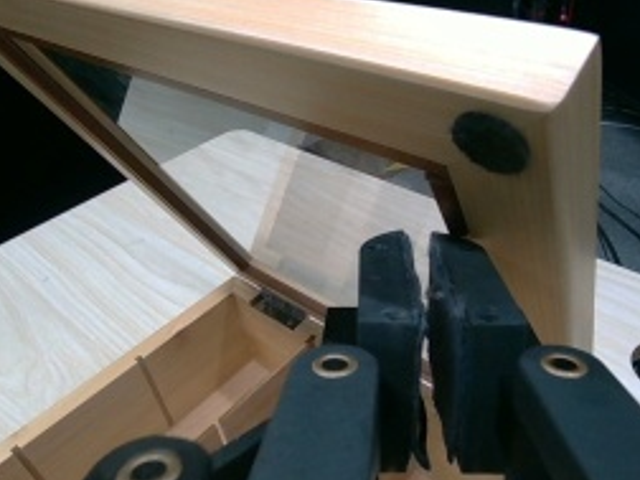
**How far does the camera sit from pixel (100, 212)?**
59.0 cm

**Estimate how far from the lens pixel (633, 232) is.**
144.1 cm

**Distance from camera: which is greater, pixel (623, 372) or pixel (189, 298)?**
pixel (189, 298)

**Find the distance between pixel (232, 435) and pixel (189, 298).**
20.2 cm

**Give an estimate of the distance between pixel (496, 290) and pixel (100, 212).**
56.9 cm

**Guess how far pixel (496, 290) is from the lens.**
8.1 cm

